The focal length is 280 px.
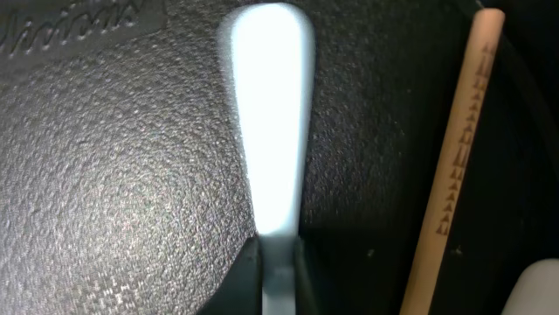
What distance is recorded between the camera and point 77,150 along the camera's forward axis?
0.098m

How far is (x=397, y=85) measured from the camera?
0.090 metres

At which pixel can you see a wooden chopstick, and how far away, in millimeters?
(458,150), 86 millimeters

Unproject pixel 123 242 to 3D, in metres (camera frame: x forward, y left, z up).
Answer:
(0.098, 0.053, -0.030)

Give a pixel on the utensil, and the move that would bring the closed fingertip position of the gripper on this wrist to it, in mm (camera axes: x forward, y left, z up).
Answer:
(265,114), offset (-4, 3, 48)

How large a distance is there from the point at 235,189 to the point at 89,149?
5.3cm

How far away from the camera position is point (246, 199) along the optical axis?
94 mm

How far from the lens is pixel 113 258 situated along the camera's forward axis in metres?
0.098

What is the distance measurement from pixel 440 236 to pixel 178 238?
0.279 ft

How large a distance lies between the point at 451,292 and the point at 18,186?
151 mm

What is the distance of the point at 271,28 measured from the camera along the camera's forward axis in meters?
0.089

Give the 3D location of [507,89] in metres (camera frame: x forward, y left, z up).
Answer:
(0.090, -0.073, 0.021)

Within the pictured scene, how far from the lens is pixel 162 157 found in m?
0.096

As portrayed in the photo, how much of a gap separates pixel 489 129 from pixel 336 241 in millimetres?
61

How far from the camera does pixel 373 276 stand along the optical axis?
9.4 centimetres

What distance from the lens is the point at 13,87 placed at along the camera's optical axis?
9.8 centimetres
